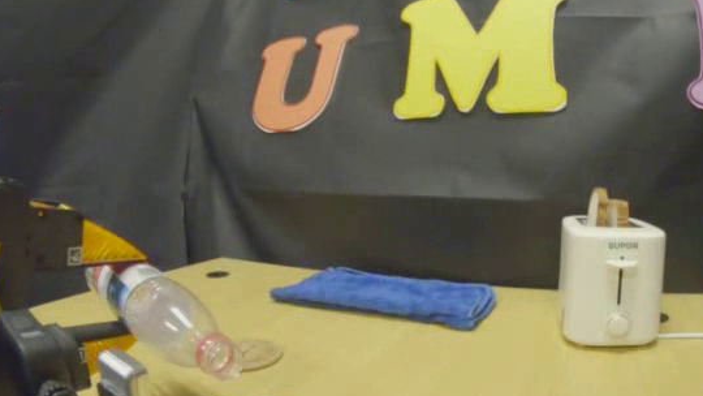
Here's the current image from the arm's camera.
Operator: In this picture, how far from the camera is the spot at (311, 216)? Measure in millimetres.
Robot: approximately 991mm
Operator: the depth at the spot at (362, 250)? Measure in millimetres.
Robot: approximately 906mm
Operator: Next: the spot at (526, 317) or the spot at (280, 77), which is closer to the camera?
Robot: the spot at (526, 317)
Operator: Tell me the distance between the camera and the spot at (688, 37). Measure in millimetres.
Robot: approximately 478mm
